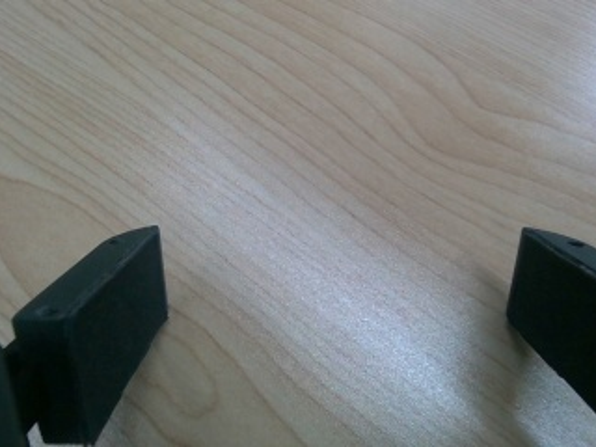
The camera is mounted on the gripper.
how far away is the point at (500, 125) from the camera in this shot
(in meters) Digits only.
0.128

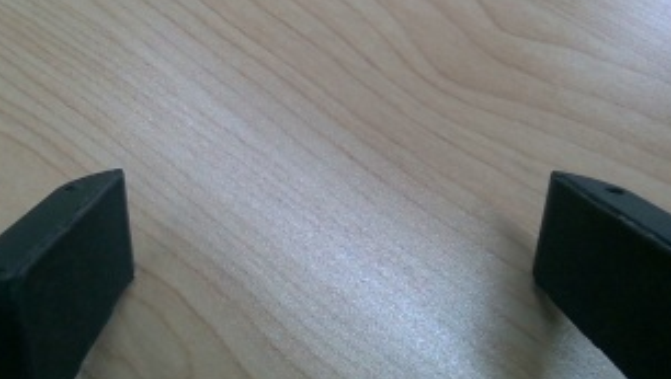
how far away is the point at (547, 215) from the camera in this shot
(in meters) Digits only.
0.089

